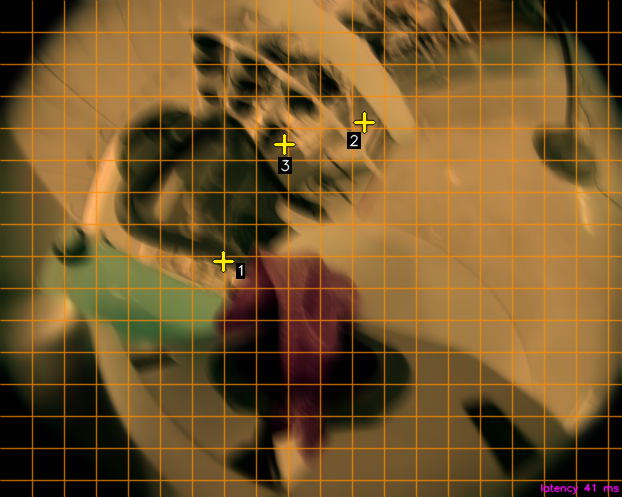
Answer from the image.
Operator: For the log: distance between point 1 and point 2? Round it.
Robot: Close to 188 centimeters.
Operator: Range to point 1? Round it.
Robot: The depth is 36 centimeters.
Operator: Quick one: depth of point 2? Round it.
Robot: That's 132 centimeters.
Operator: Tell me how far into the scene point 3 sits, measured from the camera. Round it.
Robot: Its depth is about 132 centimeters.
